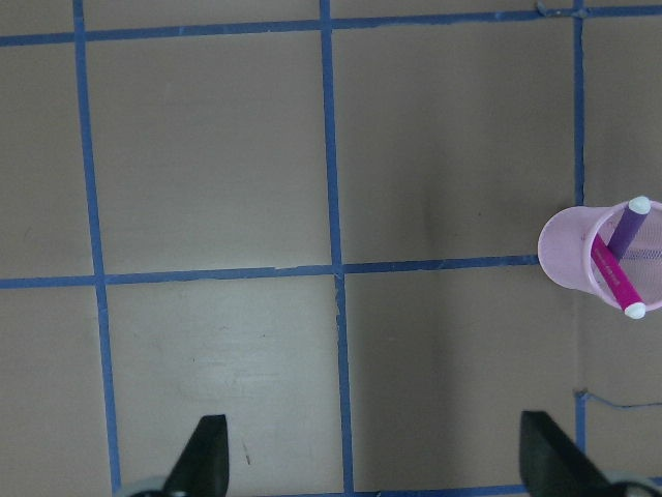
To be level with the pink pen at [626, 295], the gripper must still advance 22.1 centimeters.
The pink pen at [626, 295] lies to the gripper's right.
